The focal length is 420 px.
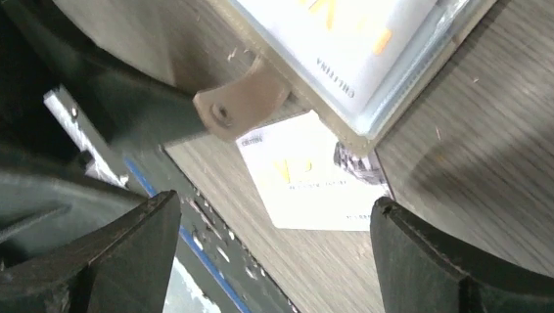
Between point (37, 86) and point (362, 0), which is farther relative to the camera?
point (37, 86)

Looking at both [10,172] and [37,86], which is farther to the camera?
[37,86]

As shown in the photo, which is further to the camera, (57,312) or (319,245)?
(319,245)

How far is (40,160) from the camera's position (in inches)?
6.17

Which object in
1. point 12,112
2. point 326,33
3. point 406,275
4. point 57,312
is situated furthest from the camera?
point 12,112

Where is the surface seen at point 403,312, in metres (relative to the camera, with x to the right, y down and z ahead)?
(0.034, 0.042, 0.113)

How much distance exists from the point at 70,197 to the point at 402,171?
11.9 centimetres

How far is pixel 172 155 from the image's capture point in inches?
11.25

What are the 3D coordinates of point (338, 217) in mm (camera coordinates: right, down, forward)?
(27, 27, 186)

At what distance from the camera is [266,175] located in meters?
0.213

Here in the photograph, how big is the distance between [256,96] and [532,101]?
0.098 meters

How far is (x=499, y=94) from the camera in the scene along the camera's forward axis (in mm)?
113

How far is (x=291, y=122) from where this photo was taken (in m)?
0.182

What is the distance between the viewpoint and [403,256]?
0.365 ft

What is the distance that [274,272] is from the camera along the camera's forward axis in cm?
25.2

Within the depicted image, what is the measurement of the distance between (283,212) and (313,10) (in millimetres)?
112

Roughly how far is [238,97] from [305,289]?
0.397ft

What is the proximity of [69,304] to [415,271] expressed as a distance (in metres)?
0.075

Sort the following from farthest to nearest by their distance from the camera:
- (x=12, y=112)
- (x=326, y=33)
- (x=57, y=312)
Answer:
1. (x=12, y=112)
2. (x=326, y=33)
3. (x=57, y=312)

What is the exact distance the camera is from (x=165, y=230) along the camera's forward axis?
0.137 meters

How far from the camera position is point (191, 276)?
1.148 feet

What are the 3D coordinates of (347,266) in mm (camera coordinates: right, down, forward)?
(33, 51, 196)
